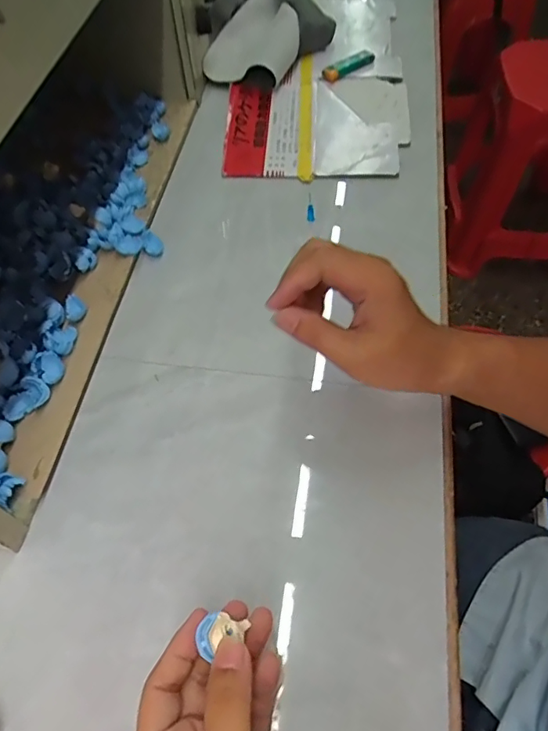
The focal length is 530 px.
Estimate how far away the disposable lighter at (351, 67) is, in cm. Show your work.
Opposite edges: (322, 78), (373, 53)
True span ~ 7.6 cm
Span in pixels = sqrt((373 - 322)**2 + (78 - 53)**2) = 57 px
Distance = focal length * true span / span in pixels = 530 * 7.6 / 57 = 70.7 cm
